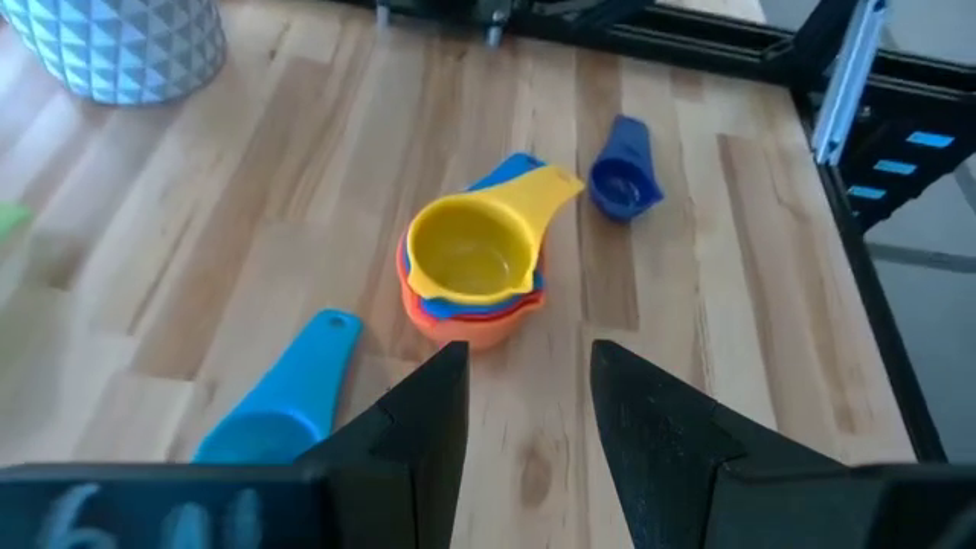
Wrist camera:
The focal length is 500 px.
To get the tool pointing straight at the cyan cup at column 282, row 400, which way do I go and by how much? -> I'd say 11.9 cm to the left and 9.1 cm down.
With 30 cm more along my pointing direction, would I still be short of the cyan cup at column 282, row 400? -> No.
